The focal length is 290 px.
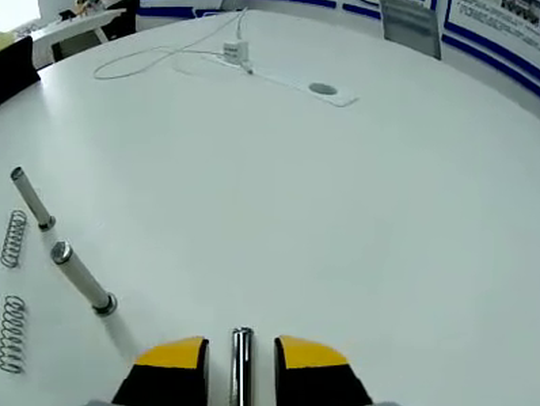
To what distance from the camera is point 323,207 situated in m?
0.21

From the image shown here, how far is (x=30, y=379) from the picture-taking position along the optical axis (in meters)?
0.10

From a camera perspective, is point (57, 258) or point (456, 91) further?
point (456, 91)

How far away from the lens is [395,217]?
21.1cm

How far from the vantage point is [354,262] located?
0.592 feet

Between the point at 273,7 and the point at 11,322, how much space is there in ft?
8.99

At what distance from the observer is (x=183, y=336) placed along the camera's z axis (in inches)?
5.48

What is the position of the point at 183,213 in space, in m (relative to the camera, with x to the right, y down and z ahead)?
(-0.063, 0.008, 0.202)

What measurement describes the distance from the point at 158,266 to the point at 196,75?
33.4 cm

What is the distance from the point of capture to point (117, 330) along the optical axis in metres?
0.14

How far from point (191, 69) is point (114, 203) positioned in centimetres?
30.5

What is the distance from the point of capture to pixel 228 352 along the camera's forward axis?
0.443 ft

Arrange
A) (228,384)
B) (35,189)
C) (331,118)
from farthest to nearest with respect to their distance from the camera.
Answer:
1. (331,118)
2. (35,189)
3. (228,384)

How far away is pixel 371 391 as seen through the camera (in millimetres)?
121

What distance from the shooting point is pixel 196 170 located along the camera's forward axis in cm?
23.7

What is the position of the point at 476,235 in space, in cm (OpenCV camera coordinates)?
(18.4, 2.8, 20.3)

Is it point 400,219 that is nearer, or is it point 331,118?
point 400,219

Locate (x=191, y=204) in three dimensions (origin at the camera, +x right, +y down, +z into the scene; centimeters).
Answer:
(-5.8, 0.1, 20.9)

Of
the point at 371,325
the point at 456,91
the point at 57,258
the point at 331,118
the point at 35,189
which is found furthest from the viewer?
the point at 456,91

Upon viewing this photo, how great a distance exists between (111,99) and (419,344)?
0.44 metres

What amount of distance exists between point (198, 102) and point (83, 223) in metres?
0.21

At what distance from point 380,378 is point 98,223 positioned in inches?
8.57

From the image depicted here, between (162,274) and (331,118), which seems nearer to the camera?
(162,274)
